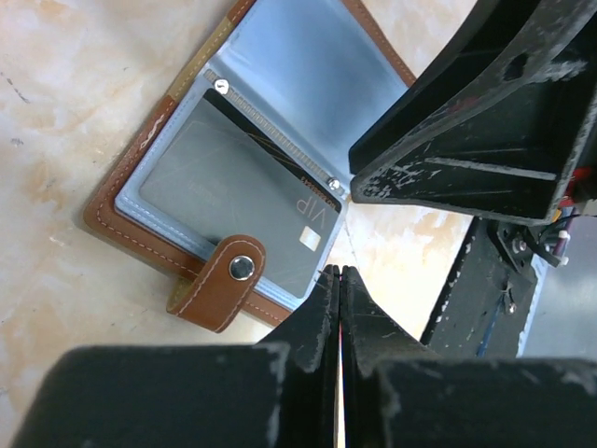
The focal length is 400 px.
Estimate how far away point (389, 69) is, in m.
0.215
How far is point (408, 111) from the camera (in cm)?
16.5
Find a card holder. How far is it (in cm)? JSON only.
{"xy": [175, 238], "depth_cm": 15.0}
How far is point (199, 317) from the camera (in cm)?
14.9
